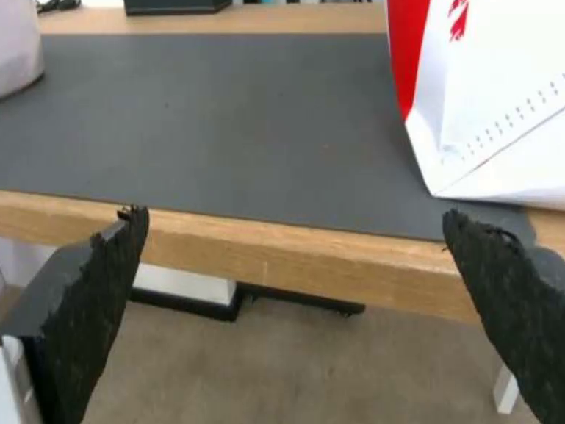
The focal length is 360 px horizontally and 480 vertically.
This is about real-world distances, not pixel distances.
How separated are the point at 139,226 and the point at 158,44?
482 mm

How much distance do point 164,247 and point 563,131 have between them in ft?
0.766

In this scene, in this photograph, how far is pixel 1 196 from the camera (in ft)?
0.862

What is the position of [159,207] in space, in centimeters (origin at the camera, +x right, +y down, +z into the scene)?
(-8.3, -0.2, 23.8)

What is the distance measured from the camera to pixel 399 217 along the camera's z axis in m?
0.222

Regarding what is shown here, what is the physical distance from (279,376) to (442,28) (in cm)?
98.3

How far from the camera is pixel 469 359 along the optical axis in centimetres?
109.7

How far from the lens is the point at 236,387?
3.455 ft

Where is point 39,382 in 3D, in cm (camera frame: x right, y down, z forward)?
(-5.2, 2.7, 7.3)

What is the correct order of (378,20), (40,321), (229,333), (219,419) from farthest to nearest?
(229,333), (219,419), (378,20), (40,321)

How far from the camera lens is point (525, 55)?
0.188 metres

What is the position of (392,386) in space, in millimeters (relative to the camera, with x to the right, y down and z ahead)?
(316, 377, 1038)

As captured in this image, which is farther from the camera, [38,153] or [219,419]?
[219,419]

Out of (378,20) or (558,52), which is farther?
(378,20)

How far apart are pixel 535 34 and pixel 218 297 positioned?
1.124 metres

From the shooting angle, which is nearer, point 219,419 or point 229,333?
point 219,419

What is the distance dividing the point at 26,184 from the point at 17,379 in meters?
0.252

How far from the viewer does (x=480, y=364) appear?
1084 mm

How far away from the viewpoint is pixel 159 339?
3.872 ft

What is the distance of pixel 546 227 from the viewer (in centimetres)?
21.1

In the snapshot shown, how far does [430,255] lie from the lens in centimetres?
20.5

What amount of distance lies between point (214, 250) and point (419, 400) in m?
0.966

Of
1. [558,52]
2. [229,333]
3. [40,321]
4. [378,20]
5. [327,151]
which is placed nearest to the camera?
[40,321]
